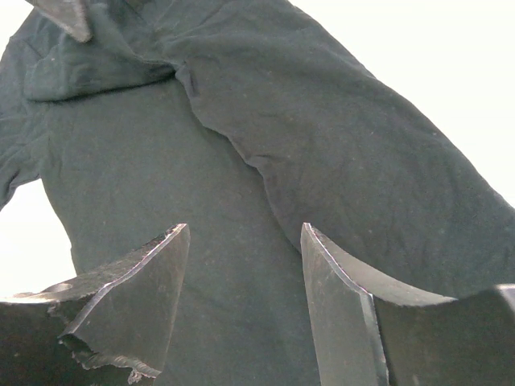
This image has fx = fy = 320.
left or right from the gripper to the black cloth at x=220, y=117:
Left
remaining stroke from the fingertips to the black cloth:
17.2 centimeters
